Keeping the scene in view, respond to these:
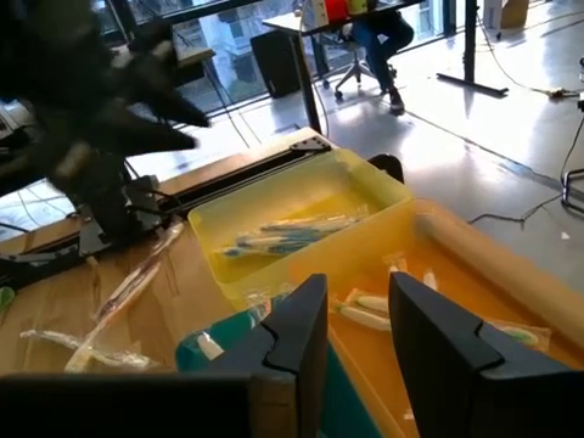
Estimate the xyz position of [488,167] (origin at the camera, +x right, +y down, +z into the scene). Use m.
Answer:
(1.085, -0.285, 2.085)

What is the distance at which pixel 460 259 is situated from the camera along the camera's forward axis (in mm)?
429

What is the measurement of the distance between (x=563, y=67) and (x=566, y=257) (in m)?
2.171

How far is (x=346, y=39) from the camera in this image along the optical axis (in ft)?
10.994

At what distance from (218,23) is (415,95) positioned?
5.786ft

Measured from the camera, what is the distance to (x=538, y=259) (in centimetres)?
148.7

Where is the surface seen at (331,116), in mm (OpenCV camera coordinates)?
(324, -829, 3165)

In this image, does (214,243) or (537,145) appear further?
(537,145)

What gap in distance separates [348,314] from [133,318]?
273 millimetres

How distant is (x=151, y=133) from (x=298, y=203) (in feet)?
1.013

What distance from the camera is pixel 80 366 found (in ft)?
1.511

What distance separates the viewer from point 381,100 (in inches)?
126.31

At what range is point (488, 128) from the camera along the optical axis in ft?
7.942

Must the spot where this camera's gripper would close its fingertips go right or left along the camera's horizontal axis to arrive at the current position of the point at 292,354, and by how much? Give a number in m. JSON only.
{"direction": "left", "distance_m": 0.020}

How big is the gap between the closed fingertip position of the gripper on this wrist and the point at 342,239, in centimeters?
32.9

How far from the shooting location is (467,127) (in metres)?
2.503

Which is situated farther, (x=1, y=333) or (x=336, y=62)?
(x=336, y=62)

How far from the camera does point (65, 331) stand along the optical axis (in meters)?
0.517

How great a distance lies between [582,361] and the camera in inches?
12.16

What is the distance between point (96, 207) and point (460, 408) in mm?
639

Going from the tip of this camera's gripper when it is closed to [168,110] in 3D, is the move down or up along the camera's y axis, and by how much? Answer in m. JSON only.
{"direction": "up", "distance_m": 0.116}

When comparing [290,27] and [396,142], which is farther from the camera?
[396,142]

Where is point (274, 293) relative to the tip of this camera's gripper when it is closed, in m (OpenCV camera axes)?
(-0.036, 0.053, 0.270)

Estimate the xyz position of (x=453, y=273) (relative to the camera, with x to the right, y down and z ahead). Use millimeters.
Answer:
(181, 61, 428)

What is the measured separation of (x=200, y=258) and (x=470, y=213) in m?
1.586

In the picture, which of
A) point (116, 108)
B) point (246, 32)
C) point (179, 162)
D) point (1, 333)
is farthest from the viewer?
point (246, 32)

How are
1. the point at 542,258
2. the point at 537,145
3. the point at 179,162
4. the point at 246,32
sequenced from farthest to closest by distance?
the point at 246,32, the point at 179,162, the point at 537,145, the point at 542,258
